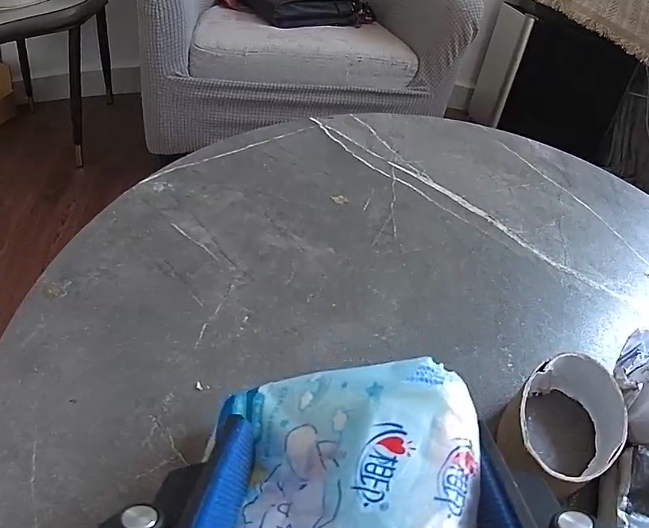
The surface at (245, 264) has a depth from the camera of 7.6 in.
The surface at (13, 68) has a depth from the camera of 49.8 in.
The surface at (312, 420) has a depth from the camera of 3.8 in.
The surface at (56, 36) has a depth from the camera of 49.5 in.
